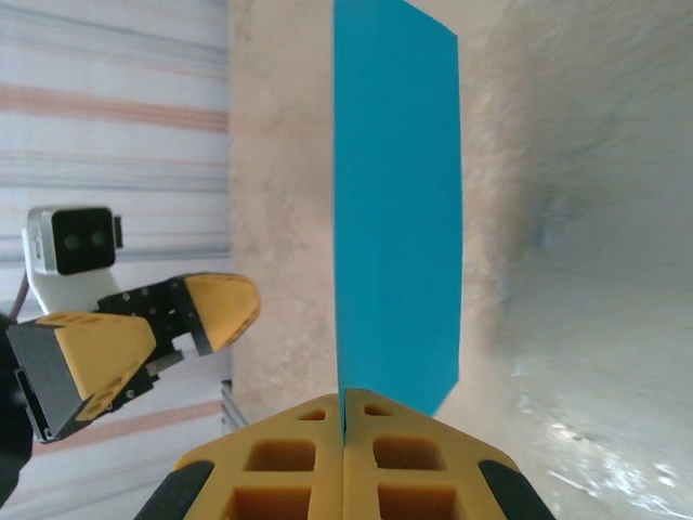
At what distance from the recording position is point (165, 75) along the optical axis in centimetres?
64.9

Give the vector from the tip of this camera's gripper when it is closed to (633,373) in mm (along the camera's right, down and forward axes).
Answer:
(133, 20, 102)

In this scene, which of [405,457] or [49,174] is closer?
[405,457]

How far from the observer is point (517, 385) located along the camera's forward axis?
0.820 ft

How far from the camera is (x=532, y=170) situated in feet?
0.767

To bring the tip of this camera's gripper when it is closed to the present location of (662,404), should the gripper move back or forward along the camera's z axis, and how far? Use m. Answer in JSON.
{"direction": "forward", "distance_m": 0.093}

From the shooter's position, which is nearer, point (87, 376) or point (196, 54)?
point (87, 376)

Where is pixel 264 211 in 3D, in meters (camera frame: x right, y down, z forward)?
(-0.106, -0.061, 0.571)

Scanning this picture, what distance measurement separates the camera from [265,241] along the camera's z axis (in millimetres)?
577

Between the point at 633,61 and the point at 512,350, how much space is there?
0.159 meters

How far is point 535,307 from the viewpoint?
9.32 inches

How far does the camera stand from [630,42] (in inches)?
7.43

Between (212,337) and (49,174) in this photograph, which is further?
(49,174)

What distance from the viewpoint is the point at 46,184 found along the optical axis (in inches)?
23.54

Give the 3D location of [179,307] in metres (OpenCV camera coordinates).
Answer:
(-0.121, 0.037, 0.313)

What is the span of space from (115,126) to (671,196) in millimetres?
677

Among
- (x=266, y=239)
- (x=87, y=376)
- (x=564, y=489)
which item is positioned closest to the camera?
(x=87, y=376)

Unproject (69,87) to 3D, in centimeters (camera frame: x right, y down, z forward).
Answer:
(-38.5, -23.9, 59.3)

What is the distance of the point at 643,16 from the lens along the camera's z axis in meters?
0.184

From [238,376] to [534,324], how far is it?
0.578m

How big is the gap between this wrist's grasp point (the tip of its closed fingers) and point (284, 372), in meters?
0.474

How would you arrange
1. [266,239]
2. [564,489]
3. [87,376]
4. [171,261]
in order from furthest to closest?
[171,261]
[266,239]
[564,489]
[87,376]

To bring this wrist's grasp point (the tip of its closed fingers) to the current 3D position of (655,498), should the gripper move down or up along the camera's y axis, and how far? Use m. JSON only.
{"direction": "down", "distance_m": 0.075}

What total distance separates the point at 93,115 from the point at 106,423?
486mm

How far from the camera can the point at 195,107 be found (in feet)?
2.223

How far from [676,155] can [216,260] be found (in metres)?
0.668

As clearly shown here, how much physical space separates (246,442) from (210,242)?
0.692 m
